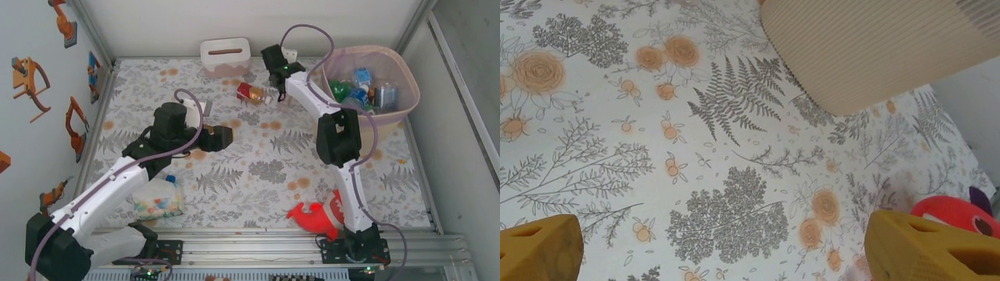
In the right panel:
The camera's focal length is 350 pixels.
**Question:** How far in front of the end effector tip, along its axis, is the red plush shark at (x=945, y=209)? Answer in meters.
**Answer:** Roughly 0.23 meters ahead of the tips.

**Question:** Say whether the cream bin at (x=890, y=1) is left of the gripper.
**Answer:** no

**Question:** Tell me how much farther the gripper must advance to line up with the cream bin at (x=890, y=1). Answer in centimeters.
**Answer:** 27 centimeters or so.

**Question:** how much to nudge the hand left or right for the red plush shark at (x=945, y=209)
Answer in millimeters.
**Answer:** About 247 millimeters to the right, I think.

